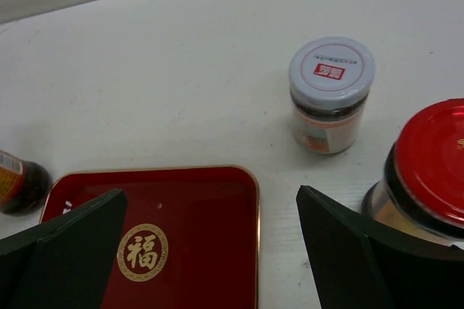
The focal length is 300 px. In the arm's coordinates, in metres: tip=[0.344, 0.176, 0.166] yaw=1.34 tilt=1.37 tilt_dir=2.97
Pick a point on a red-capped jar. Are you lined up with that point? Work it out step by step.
Red-capped jar: pixel (416, 199)
Where the gripper would land if it went straight down: (256, 245)
Gap right in the image ≈ 0.096 m
Gap up in the image ≈ -0.005 m, ignoring height (the point only appears above the landing spot because of the viewpoint)
Image right, in the arm's axes = (cos(yaw), sin(yaw)) = (cos(1.34), sin(1.34)) = (0.229, 0.973)
Image up, in the arm's axes = (-sin(yaw), cos(yaw)) = (-0.973, 0.229)
Move = gap right × image right + gap up × image up = 0.096 × (0.229, 0.973) + (-0.005) × (-0.973, 0.229) = (0.027, 0.092) m
Target = tip + move = (0.344, 0.176) + (0.027, 0.092) = (0.371, 0.268) m
Length of the move = √(0.027² + 0.092²) = 0.096 m
Lined up (within 0.02 m)? 0.096 ≥ 0.02, so no
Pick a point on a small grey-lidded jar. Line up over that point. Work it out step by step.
Small grey-lidded jar: pixel (332, 70)
Where the gripper would land if it went straight down: (256, 245)
Gap right in the image ≈ 0.078 m
Gap up in the image ≈ 0.107 m
Image right, in the arm's axes = (cos(yaw), sin(yaw)) = (cos(1.34), sin(1.34)) = (0.229, 0.973)
Image up, in the arm's axes = (-sin(yaw), cos(yaw)) = (-0.973, 0.229)
Move = gap right × image right + gap up × image up = 0.078 × (0.229, 0.973) + 0.107 × (-0.973, 0.229) = (-0.086, 0.100) m
Target = tip + move = (0.344, 0.176) + (-0.086, 0.100) = (0.258, 0.276) m
Length of the move = √((-0.086)² + 0.100²) = 0.132 m
Lined up before the move (within 0.02 m)? 0.132 ≥ 0.02, so no
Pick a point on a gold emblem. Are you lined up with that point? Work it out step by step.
Gold emblem: pixel (144, 246)
Where the gripper would land if it went straight down: (256, 245)
Gap right in the image ≈ -0.115 m
Gap up in the image ≈ 0.009 m
Image right, in the arm's axes = (cos(yaw), sin(yaw)) = (cos(1.34), sin(1.34)) = (0.229, 0.973)
Image up, in the arm's axes = (-sin(yaw), cos(yaw)) = (-0.973, 0.229)
Move = gap right × image right + gap up × image up = -0.115 × (0.229, 0.973) + 0.009 × (-0.973, 0.229) = (-0.035, -0.110) m
Target = tip + move = (0.344, 0.176) + (-0.035, -0.110) = (0.309, 0.066) m
Length of the move = √((-0.035)² + (-0.110)²) = 0.115 m
Lined up (within 0.02 m)? 0.115 ≥ 0.02, so no
